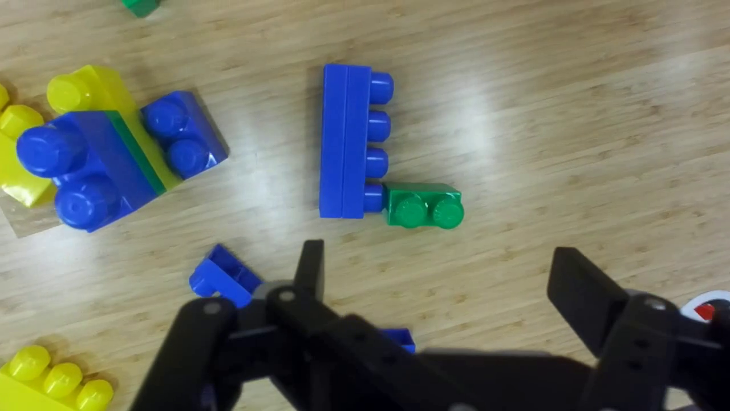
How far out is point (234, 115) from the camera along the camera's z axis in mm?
360

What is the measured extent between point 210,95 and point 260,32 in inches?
2.64

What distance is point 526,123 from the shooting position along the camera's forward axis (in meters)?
0.392

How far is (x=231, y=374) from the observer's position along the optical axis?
0.365 feet

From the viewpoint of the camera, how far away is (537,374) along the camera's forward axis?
9.1 centimetres

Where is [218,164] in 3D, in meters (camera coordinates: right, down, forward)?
(-0.118, -0.035, 0.336)

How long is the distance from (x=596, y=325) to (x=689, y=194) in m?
0.388

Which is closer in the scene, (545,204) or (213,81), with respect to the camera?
(213,81)

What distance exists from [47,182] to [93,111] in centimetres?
12.1

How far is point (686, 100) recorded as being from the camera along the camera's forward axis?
399 mm

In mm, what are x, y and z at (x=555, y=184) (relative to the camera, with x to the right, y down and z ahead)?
(186, -23, 410)

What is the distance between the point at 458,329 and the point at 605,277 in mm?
324

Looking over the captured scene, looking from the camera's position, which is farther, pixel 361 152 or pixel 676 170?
pixel 676 170

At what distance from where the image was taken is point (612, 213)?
0.421 meters

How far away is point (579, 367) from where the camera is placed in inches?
3.64

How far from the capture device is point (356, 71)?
1.088 feet

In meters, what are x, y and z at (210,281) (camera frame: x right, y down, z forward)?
(-0.134, 0.064, 0.363)

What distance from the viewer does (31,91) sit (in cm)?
33.5

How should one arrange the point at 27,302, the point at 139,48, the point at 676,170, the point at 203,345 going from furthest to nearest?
1. the point at 676,170
2. the point at 27,302
3. the point at 139,48
4. the point at 203,345

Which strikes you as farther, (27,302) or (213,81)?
(27,302)

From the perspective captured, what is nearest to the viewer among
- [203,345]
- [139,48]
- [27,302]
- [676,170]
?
[203,345]

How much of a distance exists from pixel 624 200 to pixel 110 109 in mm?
452

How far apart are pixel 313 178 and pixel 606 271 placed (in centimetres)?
31.6
